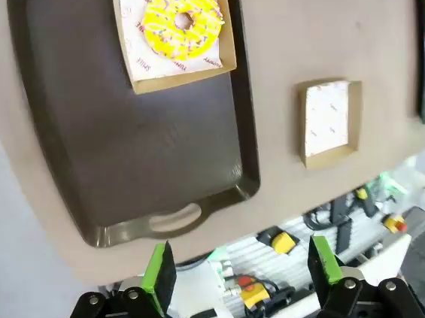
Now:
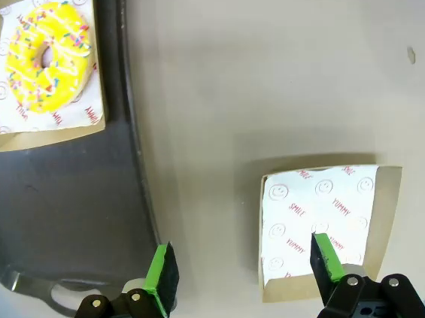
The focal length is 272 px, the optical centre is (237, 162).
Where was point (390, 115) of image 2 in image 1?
[350, 56]
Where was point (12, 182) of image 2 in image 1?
[120, 128]
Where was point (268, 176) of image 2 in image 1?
[302, 91]
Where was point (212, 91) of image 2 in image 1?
[274, 47]
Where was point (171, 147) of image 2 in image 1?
[254, 80]
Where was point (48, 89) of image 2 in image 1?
[198, 43]
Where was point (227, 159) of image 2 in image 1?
[281, 84]
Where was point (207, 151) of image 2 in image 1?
[272, 80]
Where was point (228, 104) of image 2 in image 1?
[281, 53]
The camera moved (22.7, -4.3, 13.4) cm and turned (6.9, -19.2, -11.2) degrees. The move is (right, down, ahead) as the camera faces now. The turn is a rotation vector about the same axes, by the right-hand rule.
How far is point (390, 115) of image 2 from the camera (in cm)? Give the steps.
Same point in image 1: (350, 56)
Lens distortion: too large to triangulate
Estimated depth ≈ 22.9 cm
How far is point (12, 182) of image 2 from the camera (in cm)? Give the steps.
Same point in image 1: (120, 128)
Lens distortion: too large to triangulate
Estimated depth ≈ 23.3 cm
